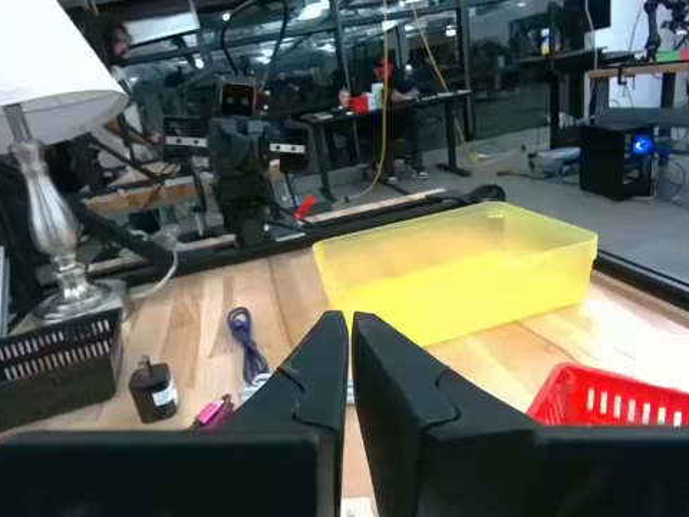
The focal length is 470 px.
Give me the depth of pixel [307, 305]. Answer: 0.56 m.
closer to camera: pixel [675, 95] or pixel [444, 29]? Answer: Pixel [675, 95].
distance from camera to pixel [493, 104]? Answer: 4.86 m.
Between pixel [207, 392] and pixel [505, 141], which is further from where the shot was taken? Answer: Pixel [505, 141].
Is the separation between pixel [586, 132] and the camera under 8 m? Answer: Yes.
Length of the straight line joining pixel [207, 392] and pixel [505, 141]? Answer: 5.16 m.
